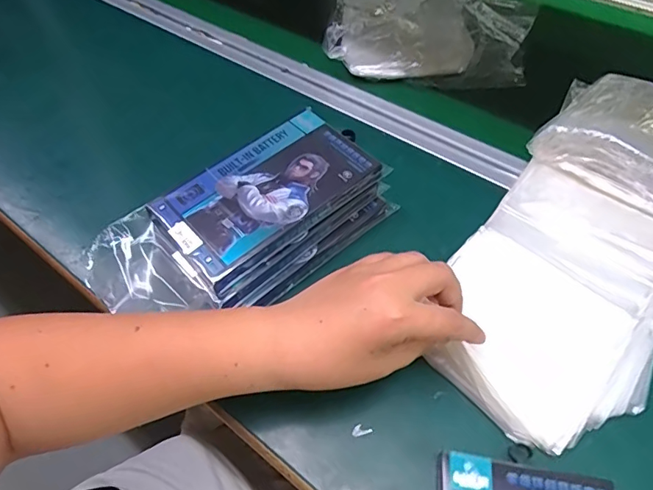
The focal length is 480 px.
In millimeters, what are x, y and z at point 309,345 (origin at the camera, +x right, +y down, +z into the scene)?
(-10, 58, 279)

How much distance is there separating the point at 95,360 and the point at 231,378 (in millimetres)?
79

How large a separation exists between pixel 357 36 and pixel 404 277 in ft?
0.917

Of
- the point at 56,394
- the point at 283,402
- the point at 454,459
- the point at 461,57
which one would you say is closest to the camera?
the point at 56,394

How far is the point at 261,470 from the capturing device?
0.449 m

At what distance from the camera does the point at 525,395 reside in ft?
1.086

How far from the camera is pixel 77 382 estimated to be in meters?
0.268

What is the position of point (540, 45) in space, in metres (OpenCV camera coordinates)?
(0.223, -0.209, 0.527)

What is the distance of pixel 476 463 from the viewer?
0.297 metres

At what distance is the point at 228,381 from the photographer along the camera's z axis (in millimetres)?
284

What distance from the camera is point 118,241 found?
1.181ft

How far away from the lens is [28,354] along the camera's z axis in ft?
0.866

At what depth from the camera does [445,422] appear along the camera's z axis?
1.061ft

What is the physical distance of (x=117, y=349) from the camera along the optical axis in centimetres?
27.6

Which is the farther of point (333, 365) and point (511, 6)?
point (511, 6)

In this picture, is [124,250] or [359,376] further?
[124,250]

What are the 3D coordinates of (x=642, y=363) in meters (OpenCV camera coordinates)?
(0.210, 0.079, 0.342)

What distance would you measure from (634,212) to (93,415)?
1.388ft

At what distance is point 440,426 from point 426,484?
3.7cm

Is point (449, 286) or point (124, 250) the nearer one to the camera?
point (449, 286)

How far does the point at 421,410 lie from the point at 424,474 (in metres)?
0.040

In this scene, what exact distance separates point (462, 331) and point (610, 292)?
135mm

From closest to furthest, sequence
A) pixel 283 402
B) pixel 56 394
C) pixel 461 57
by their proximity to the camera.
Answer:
pixel 56 394, pixel 283 402, pixel 461 57
